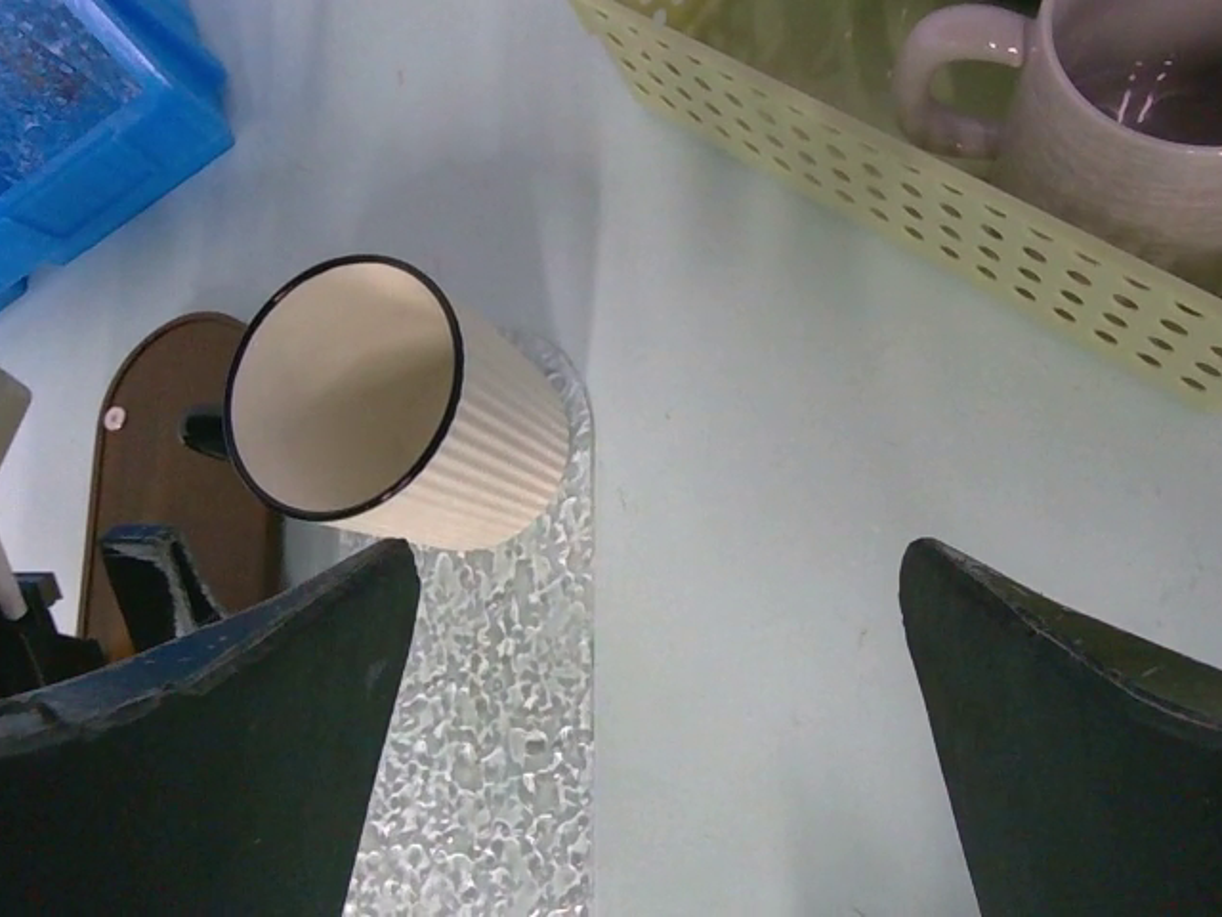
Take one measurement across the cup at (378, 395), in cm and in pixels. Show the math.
Physical size ≈ 11.8 cm
Endpoints: (234, 363), (567, 438)
Size in the image = √((567 - 234)² + (438 - 363)²) = 341 px
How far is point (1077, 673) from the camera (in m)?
0.088
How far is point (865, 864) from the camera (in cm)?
27.2
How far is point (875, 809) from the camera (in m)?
0.275
